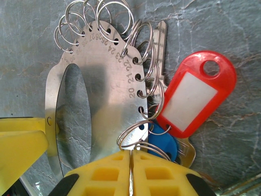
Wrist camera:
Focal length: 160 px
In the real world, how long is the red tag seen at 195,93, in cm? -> about 4.6 centimeters
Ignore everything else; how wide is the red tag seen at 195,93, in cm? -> about 2.5 centimeters
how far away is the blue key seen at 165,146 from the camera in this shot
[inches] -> about 3.5 inches
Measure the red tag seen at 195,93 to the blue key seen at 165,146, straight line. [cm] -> about 3.5 centimeters
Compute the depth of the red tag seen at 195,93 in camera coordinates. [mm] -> about 72 millimeters
